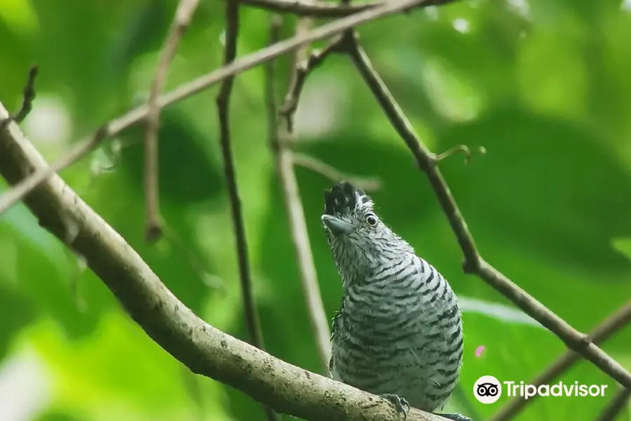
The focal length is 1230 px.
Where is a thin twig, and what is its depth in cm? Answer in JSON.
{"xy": [302, 78], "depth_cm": 55.2}
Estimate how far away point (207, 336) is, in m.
0.419
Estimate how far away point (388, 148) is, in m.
0.661
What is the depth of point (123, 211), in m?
0.624
